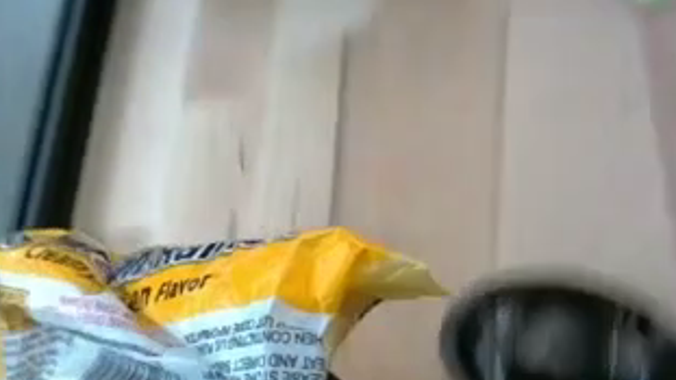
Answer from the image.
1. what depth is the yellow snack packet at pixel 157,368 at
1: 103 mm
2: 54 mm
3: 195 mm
1
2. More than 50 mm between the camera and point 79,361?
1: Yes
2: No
1
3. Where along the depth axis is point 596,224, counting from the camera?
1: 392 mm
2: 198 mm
2
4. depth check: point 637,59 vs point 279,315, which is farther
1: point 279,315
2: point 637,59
2
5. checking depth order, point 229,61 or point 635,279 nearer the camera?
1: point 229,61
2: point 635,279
2
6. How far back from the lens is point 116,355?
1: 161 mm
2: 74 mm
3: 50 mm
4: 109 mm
4
